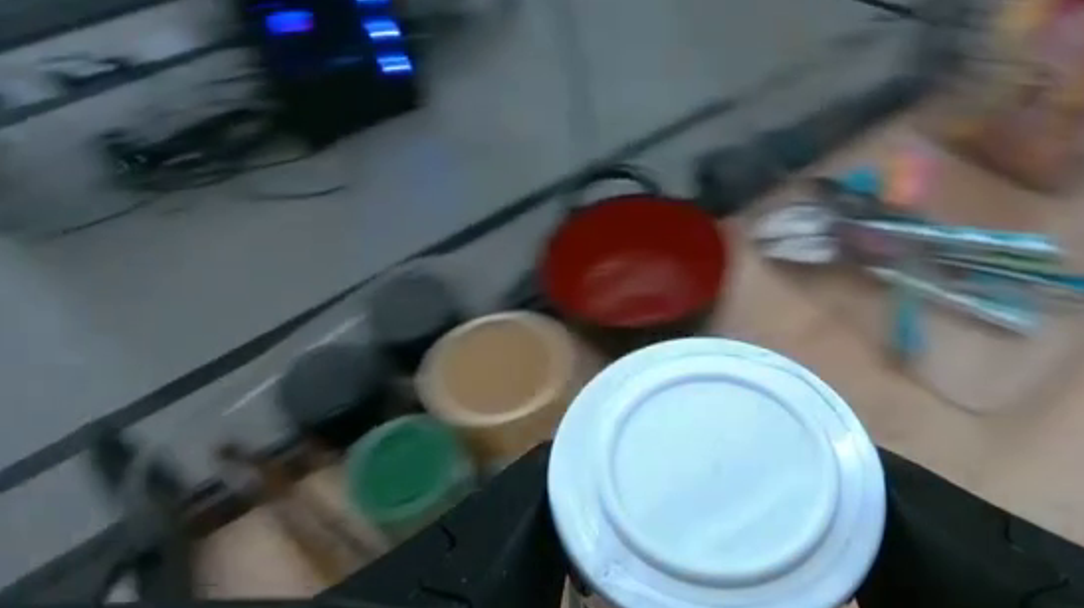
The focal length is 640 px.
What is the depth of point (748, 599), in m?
0.073
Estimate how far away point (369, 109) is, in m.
2.031
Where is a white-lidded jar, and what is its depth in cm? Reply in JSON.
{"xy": [716, 504], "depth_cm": 7.8}
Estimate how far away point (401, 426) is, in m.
0.243
